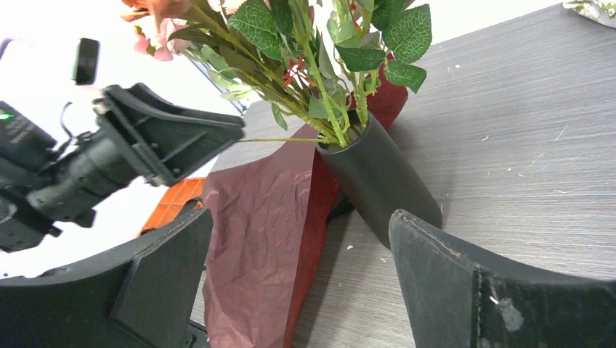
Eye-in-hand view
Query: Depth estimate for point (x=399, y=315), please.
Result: About 0.403 meters.
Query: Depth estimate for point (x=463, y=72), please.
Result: About 0.601 meters.
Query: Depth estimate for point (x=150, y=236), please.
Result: About 0.104 meters.
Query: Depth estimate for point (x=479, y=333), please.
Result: About 0.074 meters.
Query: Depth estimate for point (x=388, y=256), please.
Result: About 0.461 meters.
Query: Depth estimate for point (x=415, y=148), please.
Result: About 0.555 meters.
